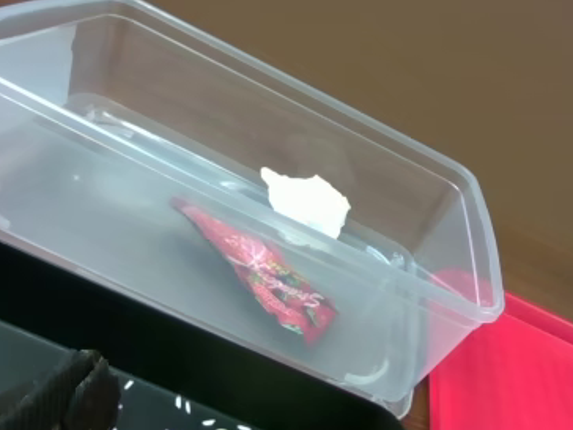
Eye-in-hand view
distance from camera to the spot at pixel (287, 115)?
Around 409mm.
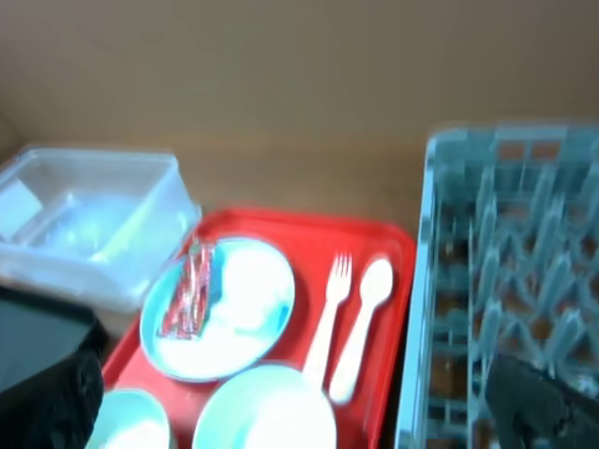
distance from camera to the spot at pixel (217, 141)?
Around 741mm.
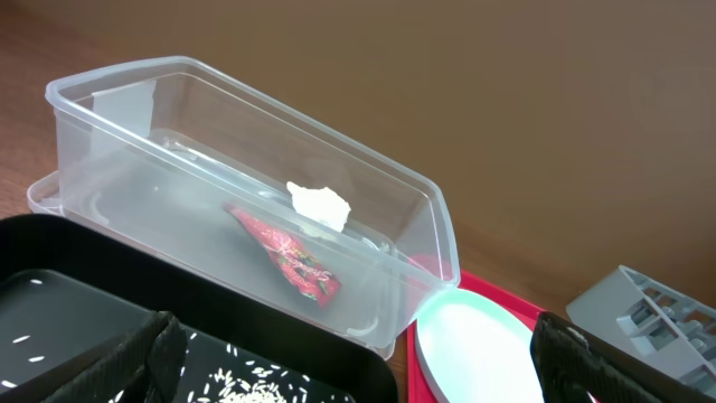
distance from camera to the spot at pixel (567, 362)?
Around 79mm.
